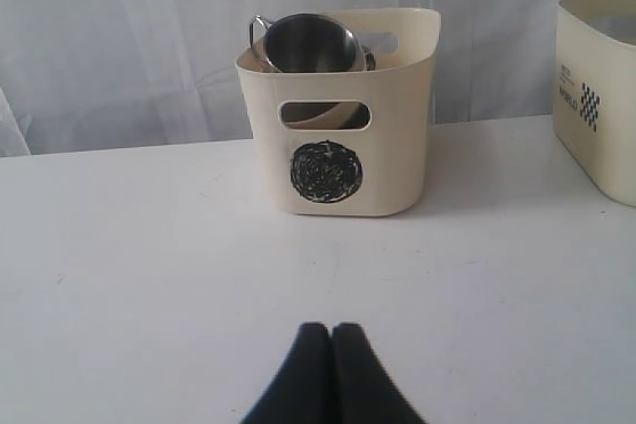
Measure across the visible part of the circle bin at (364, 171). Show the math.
Actual size: about 15.7 cm
Edges: (247, 112), (427, 112)
Size in the image = 427 - 247 = 180 px
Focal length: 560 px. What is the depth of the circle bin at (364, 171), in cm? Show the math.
Depth = focal length * actual size / size in the image = 560 * 15.7 / 180 = 48.8 cm
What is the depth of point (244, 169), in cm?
64.8
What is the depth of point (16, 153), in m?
0.82
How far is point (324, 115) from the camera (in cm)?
47.4
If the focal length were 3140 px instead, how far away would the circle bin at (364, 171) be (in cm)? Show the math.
Depth = focal length * actual size / size in the image = 3140 * 15.7 / 180 = 273.9 cm
